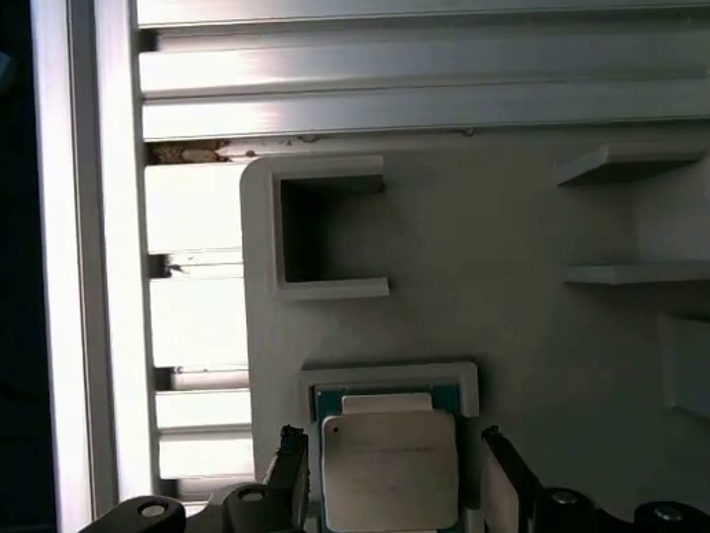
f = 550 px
Question: Is the cpu @ [391, 471] less than 14in out from the lens?
Answer: Yes

Question: The surface at [218, 260] is how far from the camera (inches)?
Answer: Roughly 7.6in

Question: How far off is the grey holder @ [546, 340] from whoever took this picture (inches)?
Answer: Roughly 7.2in

Question: Is the distance from the camera to the surface at [33, 354] greater than the distance to the surface at [633, 434]?
Answer: Yes

Question: Report the depth value at the surface at [351, 419]. In inches, please.
Answer: Roughly 6.7in

Question: Distance between the grey holder @ [546, 340] and the surface at [33, 354] please
In inches, please.
Answer: Roughly 43.0in

Question: How much is the distance from the surface at [633, 434] to the cpu @ [391, 471] (inches)?
Answer: Roughly 3.4in

Question: the depth at the surface at [428, 331] (inches)?
Answer: Roughly 7.3in

